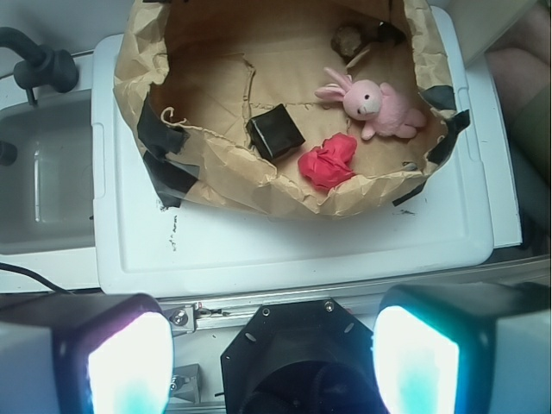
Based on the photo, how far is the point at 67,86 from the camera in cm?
32.4

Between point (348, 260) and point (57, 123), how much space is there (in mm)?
397

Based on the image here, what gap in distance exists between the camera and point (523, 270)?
0.277m

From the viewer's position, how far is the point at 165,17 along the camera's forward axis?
19.8cm

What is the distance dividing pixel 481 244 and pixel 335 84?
22.6 cm

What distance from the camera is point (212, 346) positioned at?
283 millimetres

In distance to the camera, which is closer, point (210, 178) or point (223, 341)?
point (210, 178)

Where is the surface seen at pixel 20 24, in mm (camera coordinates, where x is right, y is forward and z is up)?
(-270, 275, 208)

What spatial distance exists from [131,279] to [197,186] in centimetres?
14.0

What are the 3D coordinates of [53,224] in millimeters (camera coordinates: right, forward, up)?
(-273, 354, -17)

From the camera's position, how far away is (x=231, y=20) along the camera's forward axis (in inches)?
11.21

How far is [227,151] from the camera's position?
6.64 inches

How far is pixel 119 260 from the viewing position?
0.293 meters

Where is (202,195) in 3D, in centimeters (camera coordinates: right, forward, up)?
(-5.0, 23.5, 1.3)

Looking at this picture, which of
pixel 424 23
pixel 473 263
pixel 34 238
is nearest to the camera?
pixel 424 23

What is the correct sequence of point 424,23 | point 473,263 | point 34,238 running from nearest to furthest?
point 424,23, point 473,263, point 34,238

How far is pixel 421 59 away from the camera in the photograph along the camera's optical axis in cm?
18.9

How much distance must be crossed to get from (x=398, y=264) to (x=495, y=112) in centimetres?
20.2

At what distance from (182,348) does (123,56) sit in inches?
10.49

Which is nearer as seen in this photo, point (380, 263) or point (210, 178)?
point (210, 178)

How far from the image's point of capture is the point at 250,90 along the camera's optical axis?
0.994 ft

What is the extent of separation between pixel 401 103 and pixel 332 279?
18.3cm

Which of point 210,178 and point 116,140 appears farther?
point 116,140
